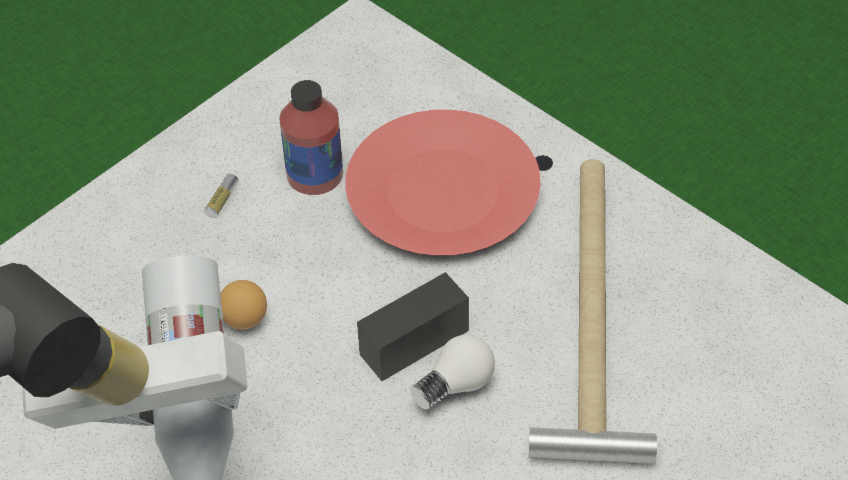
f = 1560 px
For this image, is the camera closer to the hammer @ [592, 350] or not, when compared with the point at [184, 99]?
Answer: yes
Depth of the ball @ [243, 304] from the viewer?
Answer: about 1.43m
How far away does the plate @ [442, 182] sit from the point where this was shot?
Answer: about 1.57m
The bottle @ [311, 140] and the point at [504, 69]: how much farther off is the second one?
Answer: about 1.09m
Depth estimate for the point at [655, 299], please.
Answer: about 1.48m
